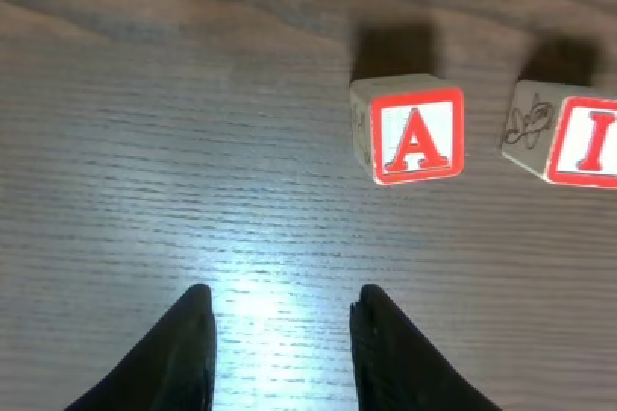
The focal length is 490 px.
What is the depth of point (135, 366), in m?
0.06
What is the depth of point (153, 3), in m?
0.17
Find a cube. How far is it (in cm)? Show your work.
Position in the image: (573, 129)
Opposite edges: (561, 184), (585, 88)
Size in the image = sqrt((585 - 561)^2 + (184 - 88)^2) = 99 px
Physical size ≈ 3.2 cm
Depth = focal length * physical size / size in the image = 490 * 3.2 / 99 = 15.8 cm
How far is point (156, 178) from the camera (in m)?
0.18
